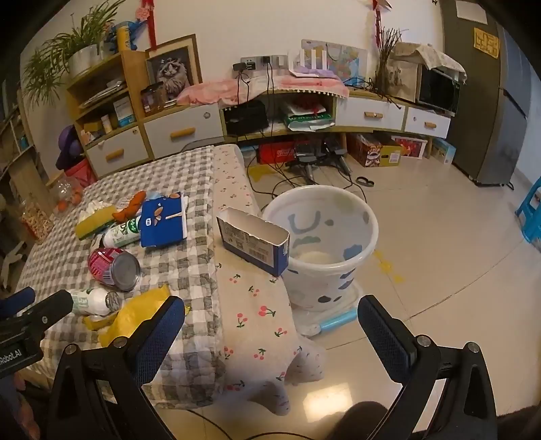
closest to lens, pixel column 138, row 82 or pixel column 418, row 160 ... pixel column 138, row 82
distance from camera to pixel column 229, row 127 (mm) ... 851
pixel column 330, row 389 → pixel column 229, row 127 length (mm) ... 1038
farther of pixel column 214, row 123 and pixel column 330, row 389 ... pixel column 214, row 123
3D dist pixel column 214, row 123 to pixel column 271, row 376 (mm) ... 940
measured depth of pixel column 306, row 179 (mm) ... 947
